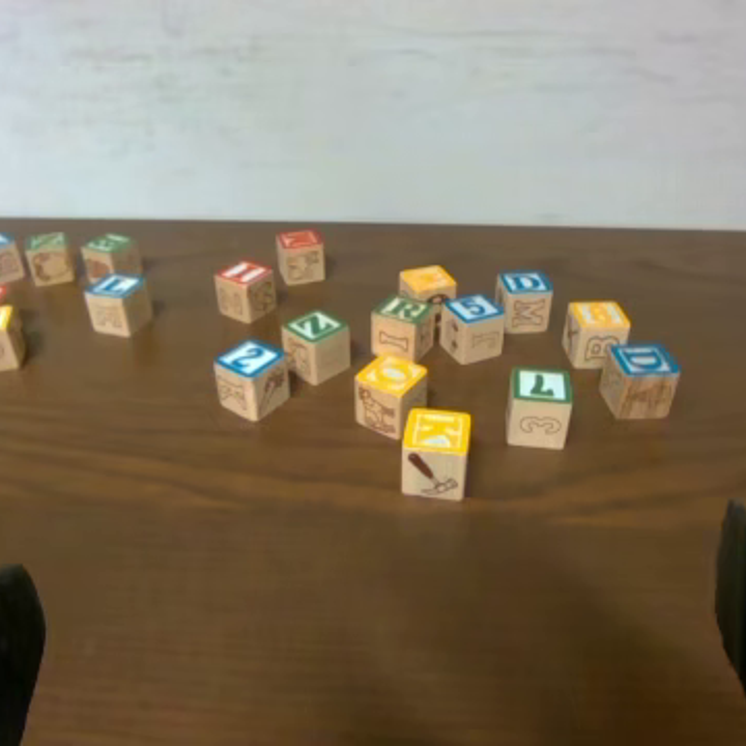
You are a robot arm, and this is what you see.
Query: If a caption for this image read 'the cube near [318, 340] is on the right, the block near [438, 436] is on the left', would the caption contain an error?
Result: Yes.
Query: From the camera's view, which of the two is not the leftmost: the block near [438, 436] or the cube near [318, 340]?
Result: The block.
